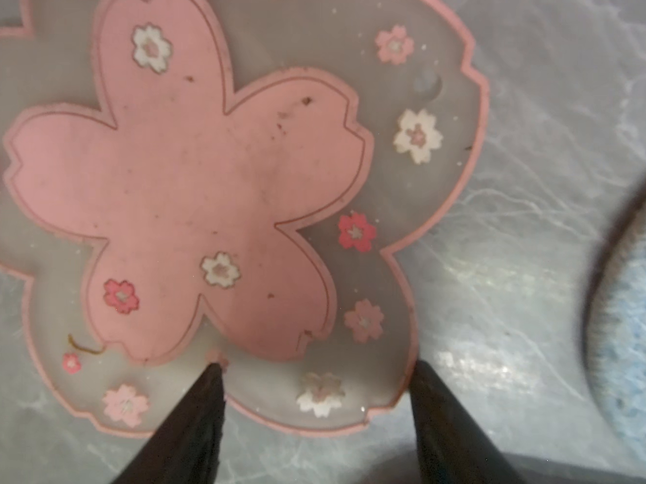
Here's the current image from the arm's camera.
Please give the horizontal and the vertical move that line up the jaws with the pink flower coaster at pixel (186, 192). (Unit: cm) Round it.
4 centimeters to the left; 5 centimeters up.

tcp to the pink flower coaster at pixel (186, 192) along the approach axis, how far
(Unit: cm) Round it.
2 centimeters.

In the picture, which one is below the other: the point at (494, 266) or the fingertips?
The fingertips.

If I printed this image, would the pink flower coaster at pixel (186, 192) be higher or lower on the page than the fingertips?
Higher.

